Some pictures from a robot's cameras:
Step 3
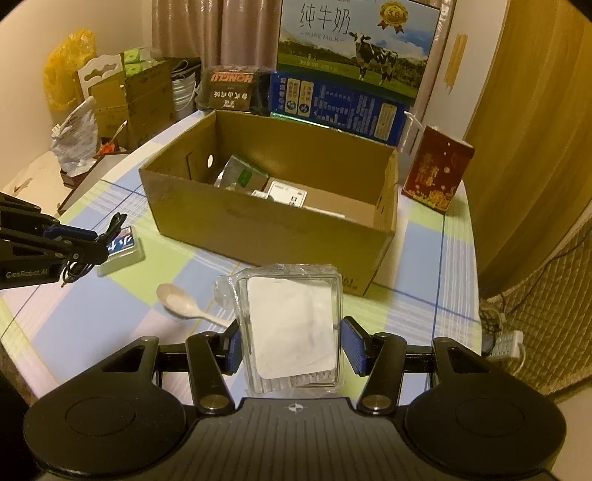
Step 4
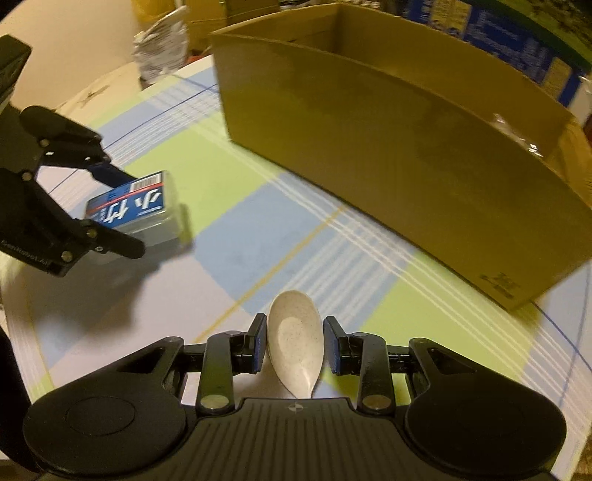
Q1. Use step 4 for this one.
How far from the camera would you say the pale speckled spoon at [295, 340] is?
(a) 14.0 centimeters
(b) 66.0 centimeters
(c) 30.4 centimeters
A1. a

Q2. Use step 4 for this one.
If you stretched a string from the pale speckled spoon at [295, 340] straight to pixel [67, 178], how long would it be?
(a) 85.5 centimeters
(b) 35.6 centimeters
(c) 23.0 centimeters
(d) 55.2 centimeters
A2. b

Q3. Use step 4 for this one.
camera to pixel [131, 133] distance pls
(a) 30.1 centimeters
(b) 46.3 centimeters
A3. a

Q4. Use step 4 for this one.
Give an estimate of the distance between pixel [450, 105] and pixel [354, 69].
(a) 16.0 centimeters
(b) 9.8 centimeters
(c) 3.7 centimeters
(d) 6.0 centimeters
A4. d

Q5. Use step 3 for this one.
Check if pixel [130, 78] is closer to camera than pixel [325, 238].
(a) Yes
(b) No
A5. b

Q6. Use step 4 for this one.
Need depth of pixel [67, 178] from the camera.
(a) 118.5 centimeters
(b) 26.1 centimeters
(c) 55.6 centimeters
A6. b

